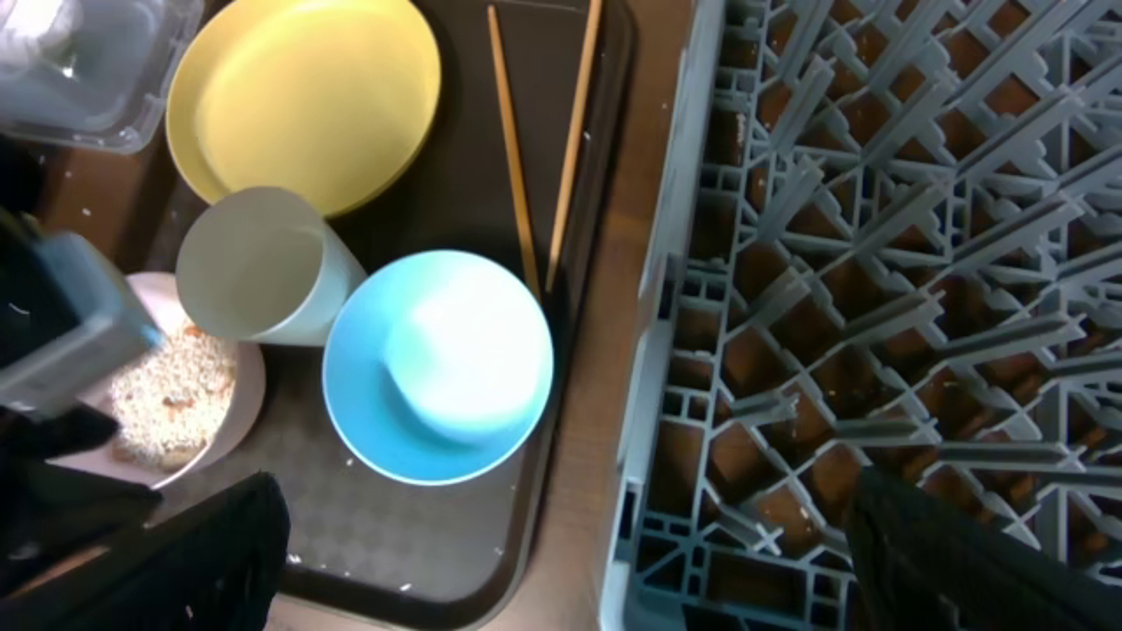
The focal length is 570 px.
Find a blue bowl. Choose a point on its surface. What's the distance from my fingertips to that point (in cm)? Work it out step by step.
Where the fingertips would meet: at (554, 522), depth ~ 9.5 cm
Blue bowl: at (439, 358), depth ~ 33.3 cm
Forward = object depth - fingertip depth = 33.3 - 9.5 = 23.8 cm
Right of the fingertips ~ -6.8 cm
Down from the fingertips ~ -0.8 cm
Total distance = sqrt(forward**2 + right**2 + down**2) = sqrt(23.8**2 + (-6.8)**2 + (-0.8)**2) = 24.8 cm
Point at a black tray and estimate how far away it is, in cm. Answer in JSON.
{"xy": [407, 553], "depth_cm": 31.3}
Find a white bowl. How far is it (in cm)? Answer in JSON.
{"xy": [153, 283], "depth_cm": 31.3}
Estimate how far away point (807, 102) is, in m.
0.283
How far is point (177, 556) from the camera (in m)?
0.068
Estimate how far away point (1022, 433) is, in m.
0.282
